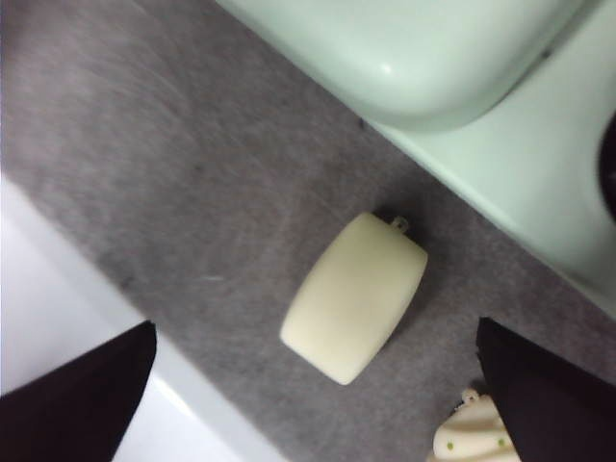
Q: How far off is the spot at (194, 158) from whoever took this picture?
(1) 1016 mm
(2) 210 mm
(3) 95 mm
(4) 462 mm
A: (2) 210 mm
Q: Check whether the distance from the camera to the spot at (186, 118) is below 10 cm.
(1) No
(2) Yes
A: (1) No
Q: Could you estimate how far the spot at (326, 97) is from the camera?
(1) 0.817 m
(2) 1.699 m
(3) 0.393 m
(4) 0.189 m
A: (4) 0.189 m
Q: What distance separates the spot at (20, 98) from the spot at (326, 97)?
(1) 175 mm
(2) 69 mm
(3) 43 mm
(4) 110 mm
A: (1) 175 mm
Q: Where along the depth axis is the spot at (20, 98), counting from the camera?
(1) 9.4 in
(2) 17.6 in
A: (1) 9.4 in
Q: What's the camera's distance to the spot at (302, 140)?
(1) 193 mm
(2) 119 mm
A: (1) 193 mm
